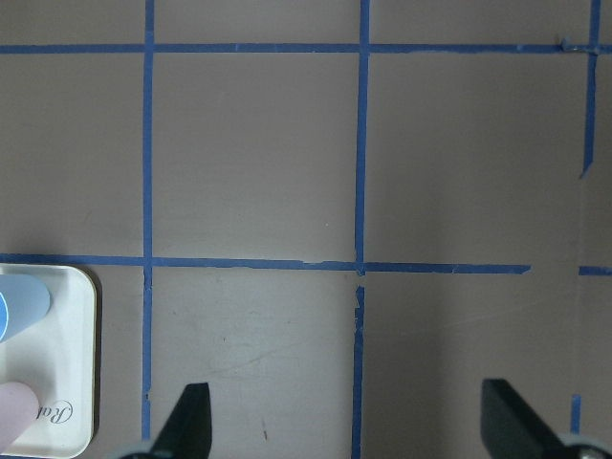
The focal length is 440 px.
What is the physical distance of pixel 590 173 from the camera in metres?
0.48

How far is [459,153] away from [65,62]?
452 mm

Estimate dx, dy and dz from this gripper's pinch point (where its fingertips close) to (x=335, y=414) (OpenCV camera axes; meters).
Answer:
(0.016, 0.151, 0.339)

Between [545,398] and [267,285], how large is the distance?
0.33 meters

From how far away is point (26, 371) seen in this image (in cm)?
50.9

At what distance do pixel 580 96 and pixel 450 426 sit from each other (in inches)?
15.29

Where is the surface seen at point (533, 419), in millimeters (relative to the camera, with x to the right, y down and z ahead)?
(60, 51, 119)

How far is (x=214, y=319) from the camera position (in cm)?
50.1

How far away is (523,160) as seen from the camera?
0.48 meters

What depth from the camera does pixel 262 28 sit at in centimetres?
48.7

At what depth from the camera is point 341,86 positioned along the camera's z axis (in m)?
0.48

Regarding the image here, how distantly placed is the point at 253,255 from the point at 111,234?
0.540 ft

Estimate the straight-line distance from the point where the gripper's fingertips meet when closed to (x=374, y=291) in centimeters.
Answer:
33.7

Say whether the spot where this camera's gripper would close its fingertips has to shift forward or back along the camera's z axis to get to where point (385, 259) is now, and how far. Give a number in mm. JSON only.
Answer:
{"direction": "forward", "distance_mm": 330}

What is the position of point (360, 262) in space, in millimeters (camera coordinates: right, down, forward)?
(56, 38, 492)

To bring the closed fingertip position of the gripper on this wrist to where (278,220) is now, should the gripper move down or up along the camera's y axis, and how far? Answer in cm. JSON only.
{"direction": "up", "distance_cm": 6.8}

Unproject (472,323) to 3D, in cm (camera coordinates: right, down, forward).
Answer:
(18.0, 10.5, 48.9)

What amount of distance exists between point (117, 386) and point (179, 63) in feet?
1.23

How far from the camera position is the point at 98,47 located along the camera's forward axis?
49.5cm

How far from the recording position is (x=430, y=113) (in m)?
0.48

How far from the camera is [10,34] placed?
499 millimetres

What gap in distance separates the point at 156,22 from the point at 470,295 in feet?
1.51
